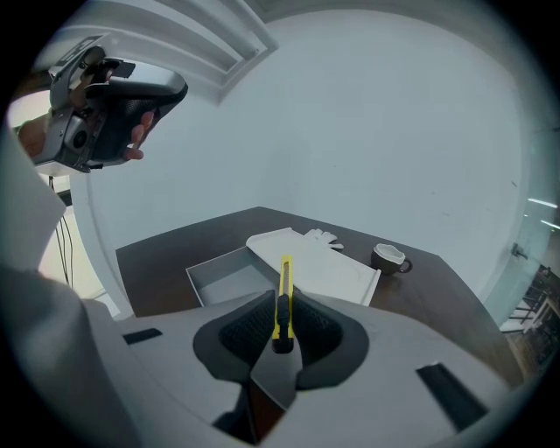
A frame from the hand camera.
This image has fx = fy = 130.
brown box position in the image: Can't see any brown box.
open box pixel: [220, 279]
